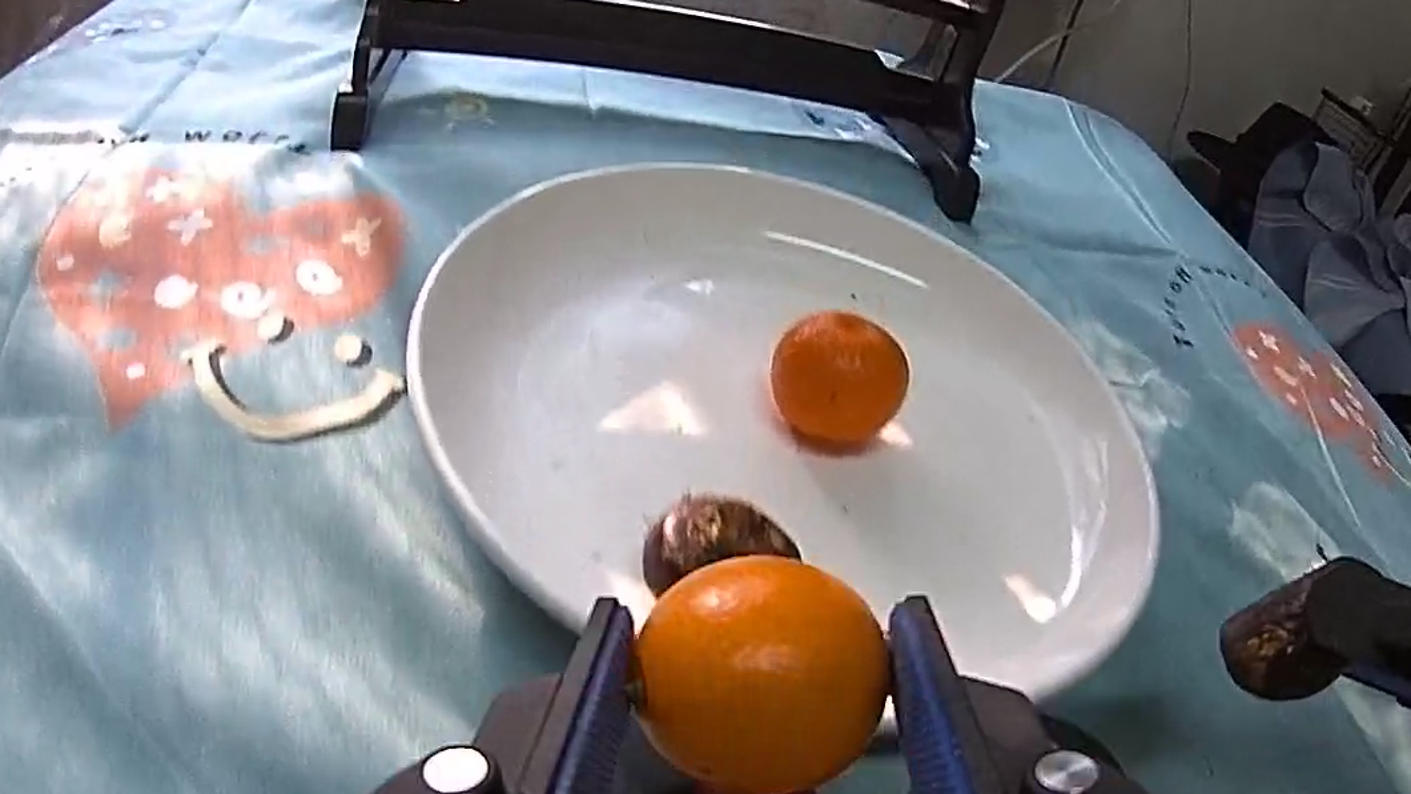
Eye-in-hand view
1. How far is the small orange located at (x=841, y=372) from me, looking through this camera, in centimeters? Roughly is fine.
26
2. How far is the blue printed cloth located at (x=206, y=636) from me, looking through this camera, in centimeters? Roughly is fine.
17
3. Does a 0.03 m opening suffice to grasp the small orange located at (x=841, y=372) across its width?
nope
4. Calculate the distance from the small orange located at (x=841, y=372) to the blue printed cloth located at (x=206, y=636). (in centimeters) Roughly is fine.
20
